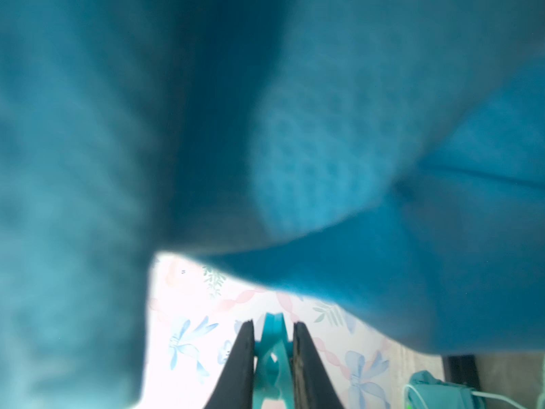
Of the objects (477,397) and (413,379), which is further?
(413,379)

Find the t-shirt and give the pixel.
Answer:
[284,123]

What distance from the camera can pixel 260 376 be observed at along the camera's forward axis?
0.085 m

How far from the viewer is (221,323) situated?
773 millimetres

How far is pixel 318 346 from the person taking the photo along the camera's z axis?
746 millimetres

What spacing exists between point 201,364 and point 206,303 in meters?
0.168

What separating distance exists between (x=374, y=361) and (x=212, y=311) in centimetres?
55.6

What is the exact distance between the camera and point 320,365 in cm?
6.7

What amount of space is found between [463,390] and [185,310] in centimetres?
75.3

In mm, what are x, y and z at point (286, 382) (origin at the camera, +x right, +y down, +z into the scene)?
(5, 60, 82)

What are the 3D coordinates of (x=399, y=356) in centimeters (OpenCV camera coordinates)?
(35.0, 39.0, 62.1)

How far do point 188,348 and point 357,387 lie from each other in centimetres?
53.8

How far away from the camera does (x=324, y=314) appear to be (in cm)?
79.6

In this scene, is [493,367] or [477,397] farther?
[493,367]

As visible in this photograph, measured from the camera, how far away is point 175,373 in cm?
69.8

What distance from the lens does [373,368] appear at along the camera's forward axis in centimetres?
71.6

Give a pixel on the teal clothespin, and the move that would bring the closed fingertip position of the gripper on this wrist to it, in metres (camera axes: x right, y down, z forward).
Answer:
(271, 365), offset (-0.004, 0.004, -0.012)

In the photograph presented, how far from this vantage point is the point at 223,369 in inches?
2.63
